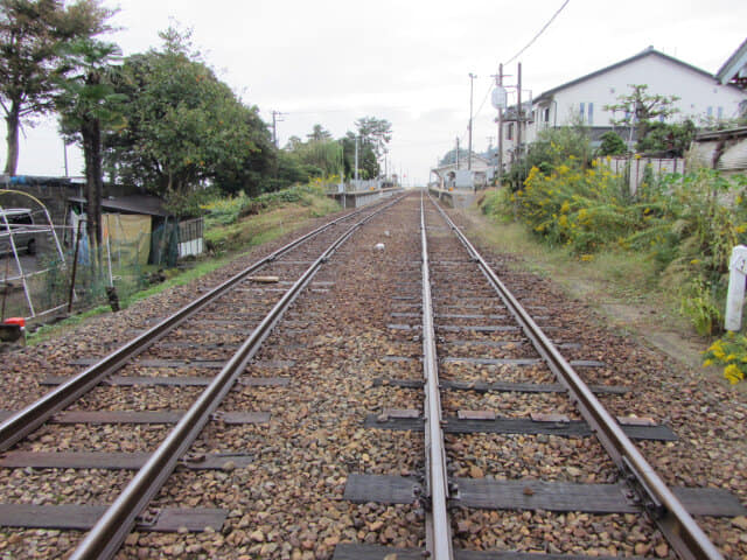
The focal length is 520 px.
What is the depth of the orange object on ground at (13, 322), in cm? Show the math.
Edge pixels: (3, 320), (25, 324)
True span ≈ 24.6 cm
Apparent span = √((25 − 3)² + (324 − 320)²) = 22 px
Depth = focal length × true span ÷ apparent span = 520 × 24.6 ÷ 22 = 581.5 cm
